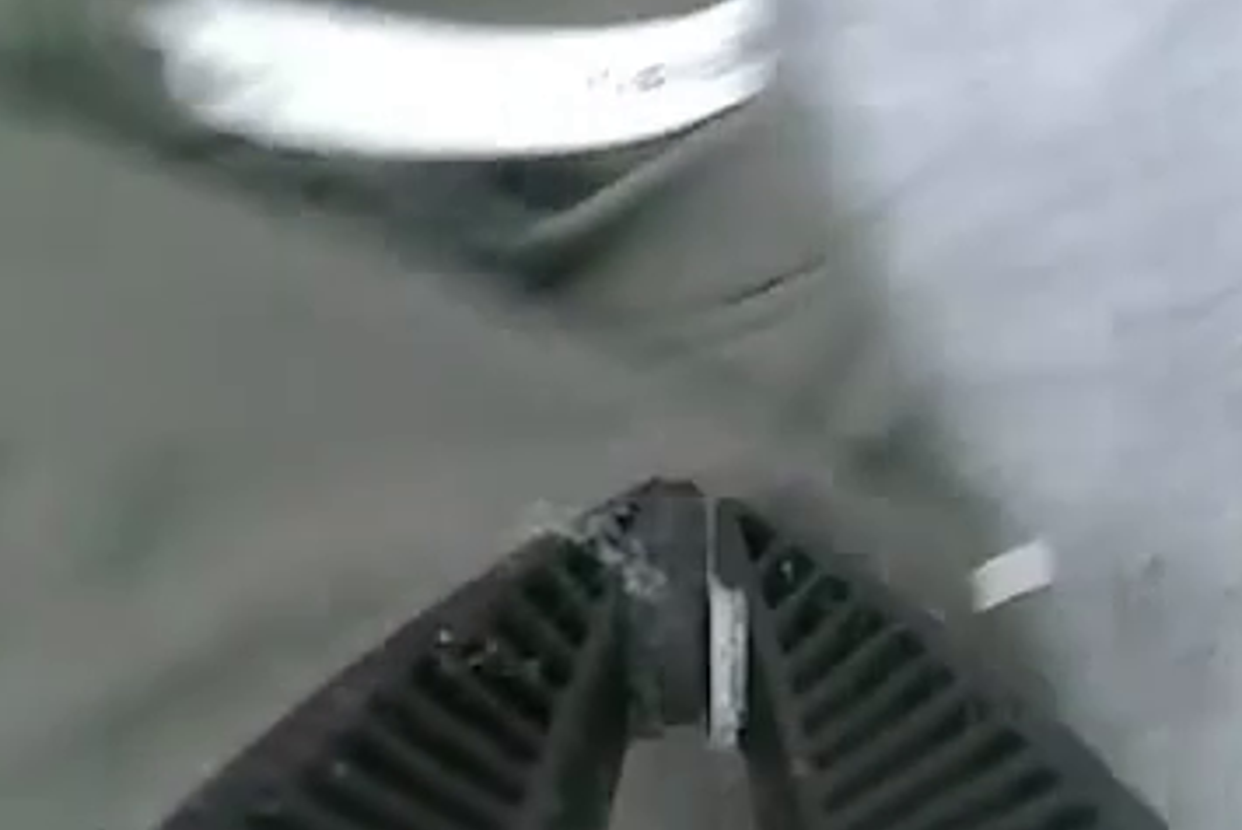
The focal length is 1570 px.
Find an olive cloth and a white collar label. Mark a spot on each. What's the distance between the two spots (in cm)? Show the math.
Olive cloth: pixel (113, 446), depth ≈ 14.7 cm
White collar label: pixel (449, 78), depth ≈ 14.7 cm
Offset in the image plane ≈ 4.6 cm
Depth offset = 14.7 − 14.7 = 0.0 cm
Distance = √(offset in the image plane² + depth offset²) = √(4.6² + 0.0²) = 4.6 cm
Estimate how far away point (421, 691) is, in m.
0.104
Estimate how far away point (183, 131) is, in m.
0.146
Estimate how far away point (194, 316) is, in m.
0.148
